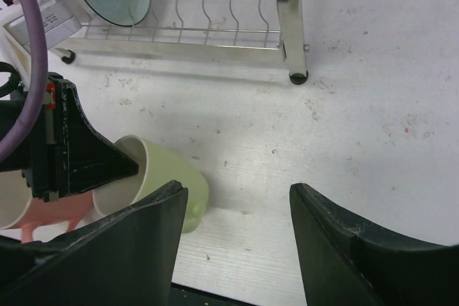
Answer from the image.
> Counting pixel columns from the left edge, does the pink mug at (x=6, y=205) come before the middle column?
Yes
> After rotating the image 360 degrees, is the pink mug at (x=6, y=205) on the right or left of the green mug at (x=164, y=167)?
Left
